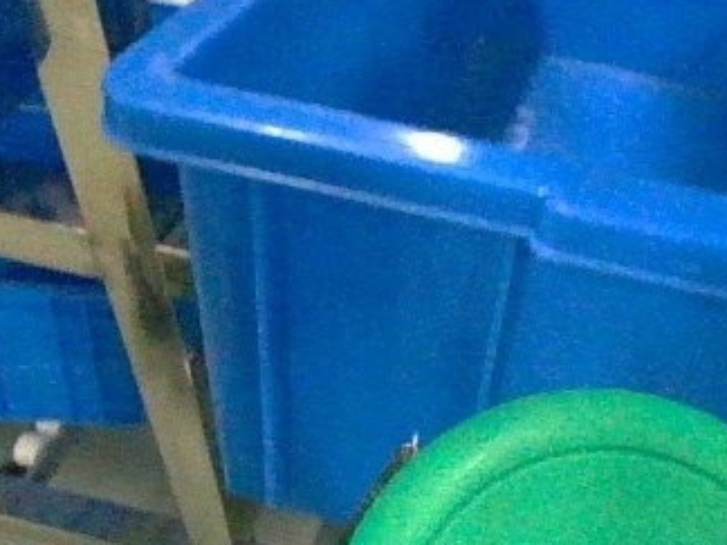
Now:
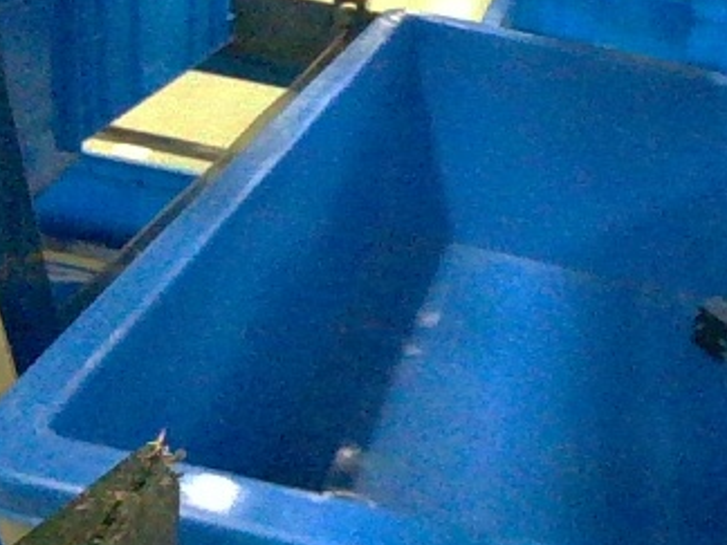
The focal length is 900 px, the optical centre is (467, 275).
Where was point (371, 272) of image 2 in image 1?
[464, 77]
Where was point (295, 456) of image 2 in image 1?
hidden
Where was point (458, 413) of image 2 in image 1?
hidden
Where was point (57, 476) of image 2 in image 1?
[184, 104]
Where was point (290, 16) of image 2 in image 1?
out of view
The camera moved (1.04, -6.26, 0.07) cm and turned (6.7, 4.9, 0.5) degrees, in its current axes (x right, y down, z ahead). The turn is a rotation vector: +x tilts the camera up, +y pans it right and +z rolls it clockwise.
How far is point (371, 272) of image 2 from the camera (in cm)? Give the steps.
In image 1: (464, 77)
Lens distortion: small
Without the rotation = (464, 77) rotated by (-6.7, -4.9, -0.5) degrees = (386, 185)
Parallax in y = 185 - 272 = -87 px
Pixels from centre = 185 - 275 = -90 px
Depth = (focal length * move down - pixels from centre * move ahead) / parallax = (900 * (-6.26) - (-90) * 0.07) / (-87) = (-5634 - (-6.3)) / (-87) = -5627.7 / (-87) = 64.7 cm
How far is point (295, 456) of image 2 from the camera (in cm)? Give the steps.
In image 1: hidden, so can't triangulate
Depth: about 47.6 cm
